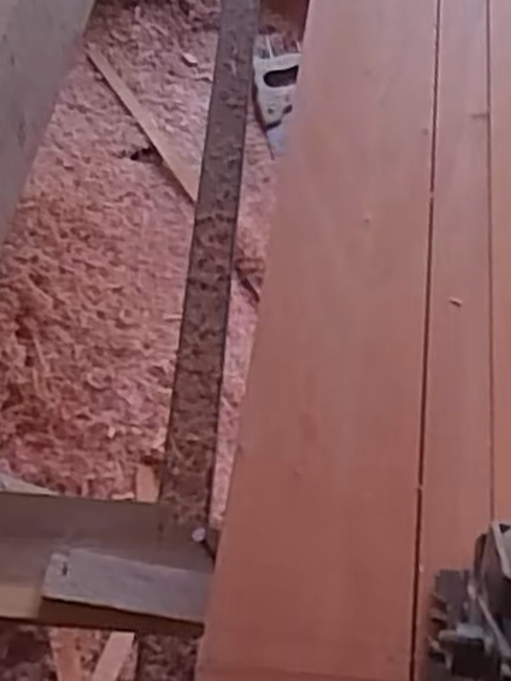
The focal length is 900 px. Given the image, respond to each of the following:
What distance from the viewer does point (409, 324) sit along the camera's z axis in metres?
0.42

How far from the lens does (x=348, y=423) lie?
0.41 metres

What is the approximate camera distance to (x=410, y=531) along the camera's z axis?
0.39 metres

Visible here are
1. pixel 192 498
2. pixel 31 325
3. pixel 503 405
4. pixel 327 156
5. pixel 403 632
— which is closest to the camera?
pixel 403 632

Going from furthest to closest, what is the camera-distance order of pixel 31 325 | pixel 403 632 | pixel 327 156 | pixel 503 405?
1. pixel 31 325
2. pixel 327 156
3. pixel 503 405
4. pixel 403 632

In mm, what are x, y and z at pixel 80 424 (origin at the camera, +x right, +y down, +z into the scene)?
(-182, 85, 990)

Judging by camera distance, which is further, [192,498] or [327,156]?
[192,498]

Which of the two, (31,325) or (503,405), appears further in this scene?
(31,325)

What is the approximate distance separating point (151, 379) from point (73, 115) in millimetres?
542

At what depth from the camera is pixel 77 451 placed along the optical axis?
38.01 inches

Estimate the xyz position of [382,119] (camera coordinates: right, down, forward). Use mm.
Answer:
(70, -122, 488)

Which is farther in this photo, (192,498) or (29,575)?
(192,498)

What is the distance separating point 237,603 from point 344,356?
0.12 metres

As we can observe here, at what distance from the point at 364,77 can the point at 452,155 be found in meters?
0.07

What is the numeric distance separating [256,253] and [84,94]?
400 millimetres

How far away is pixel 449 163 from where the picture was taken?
18.74 inches

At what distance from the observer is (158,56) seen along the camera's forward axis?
1.53m

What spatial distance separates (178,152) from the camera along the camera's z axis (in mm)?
1393

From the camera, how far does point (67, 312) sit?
1063mm

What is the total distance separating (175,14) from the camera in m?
1.58

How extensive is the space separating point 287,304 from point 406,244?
0.07 m

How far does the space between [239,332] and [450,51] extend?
2.347 feet

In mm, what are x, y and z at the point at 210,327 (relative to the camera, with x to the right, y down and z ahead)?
(-30, -10, 623)
